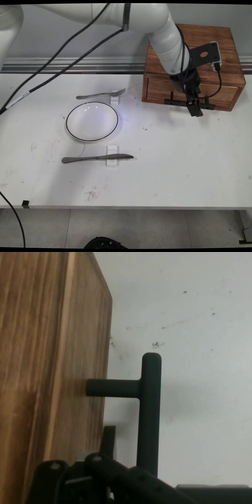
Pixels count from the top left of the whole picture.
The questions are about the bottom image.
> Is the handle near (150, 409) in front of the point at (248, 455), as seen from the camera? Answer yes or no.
yes
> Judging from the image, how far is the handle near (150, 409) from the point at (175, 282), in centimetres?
approximately 16.5 centimetres
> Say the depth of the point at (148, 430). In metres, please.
approximately 0.218 metres
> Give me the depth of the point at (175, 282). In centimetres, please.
approximately 32.9 centimetres
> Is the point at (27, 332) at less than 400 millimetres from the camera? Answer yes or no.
yes
